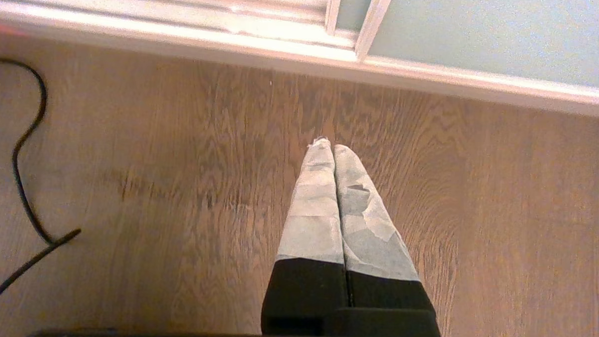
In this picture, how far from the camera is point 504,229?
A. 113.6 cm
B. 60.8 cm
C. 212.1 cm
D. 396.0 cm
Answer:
B
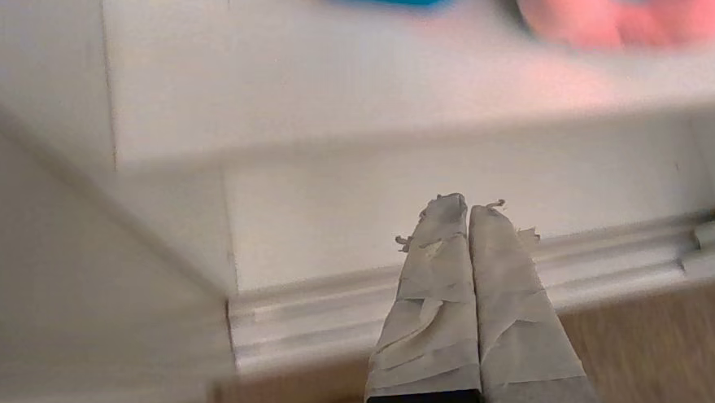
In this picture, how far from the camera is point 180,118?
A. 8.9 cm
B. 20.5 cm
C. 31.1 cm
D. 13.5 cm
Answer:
C
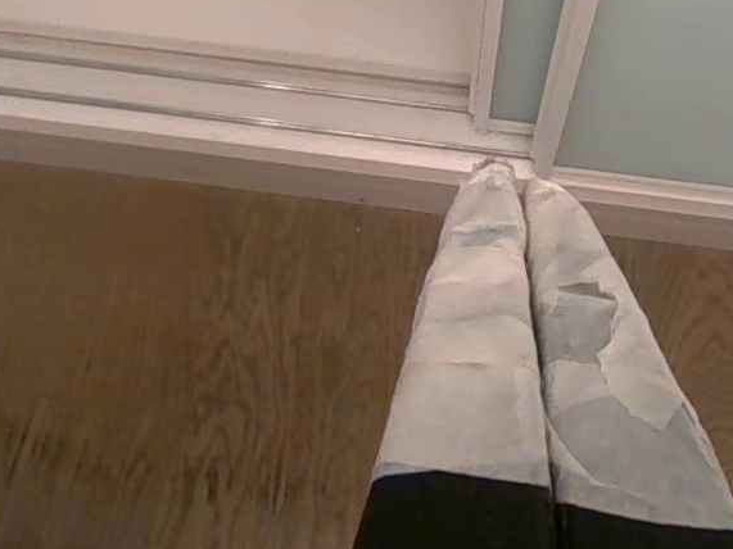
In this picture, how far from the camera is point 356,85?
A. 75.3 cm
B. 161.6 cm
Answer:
A
